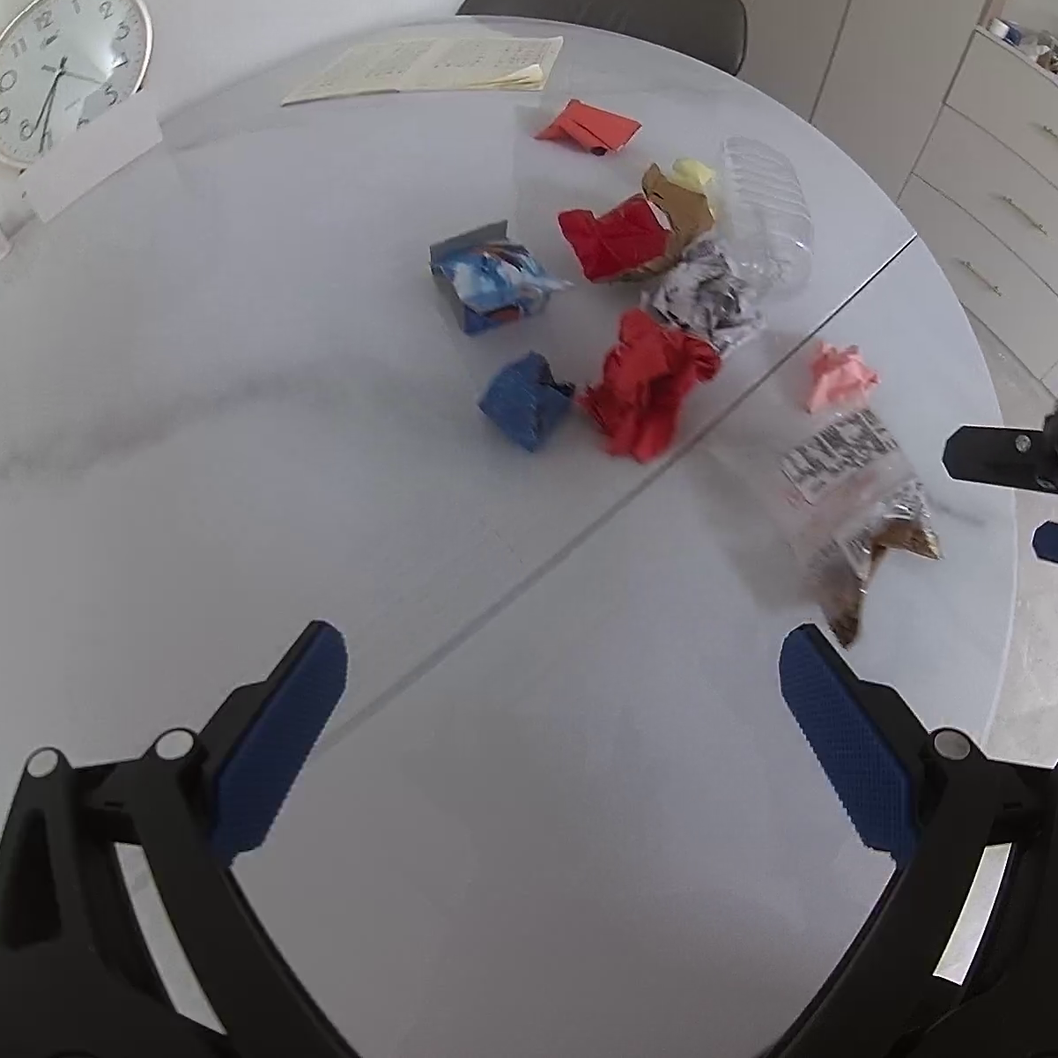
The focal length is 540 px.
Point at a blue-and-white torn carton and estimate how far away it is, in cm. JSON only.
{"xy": [489, 279], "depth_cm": 26.3}
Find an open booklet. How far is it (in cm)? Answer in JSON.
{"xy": [432, 68], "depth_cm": 47.6}
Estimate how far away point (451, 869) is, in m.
0.172
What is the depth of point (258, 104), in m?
0.455
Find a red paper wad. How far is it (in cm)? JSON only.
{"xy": [647, 389], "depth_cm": 24.0}
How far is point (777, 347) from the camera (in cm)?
29.7
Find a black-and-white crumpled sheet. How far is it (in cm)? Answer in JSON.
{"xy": [705, 297], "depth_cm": 25.8}
